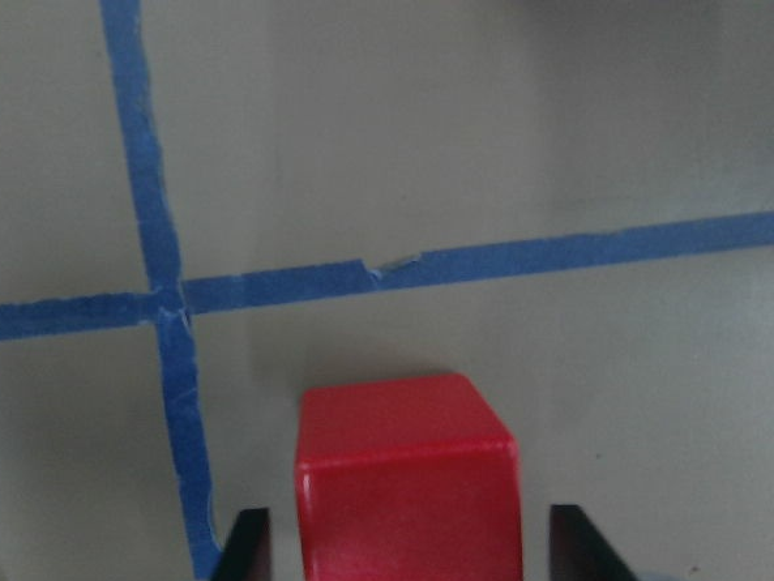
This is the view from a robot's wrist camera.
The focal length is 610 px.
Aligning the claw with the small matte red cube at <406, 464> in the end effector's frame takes 0.1 inches left and 1.1 inches up.
